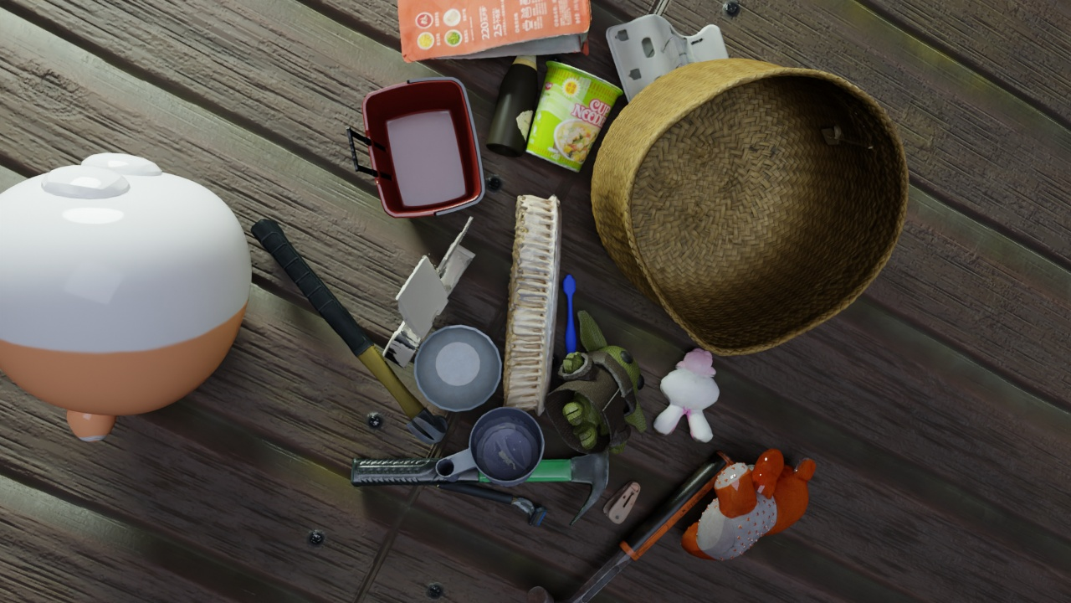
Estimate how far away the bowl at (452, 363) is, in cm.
95.0
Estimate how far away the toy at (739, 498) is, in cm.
96.5
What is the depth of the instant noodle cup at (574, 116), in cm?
91.6
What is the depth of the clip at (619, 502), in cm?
98.6
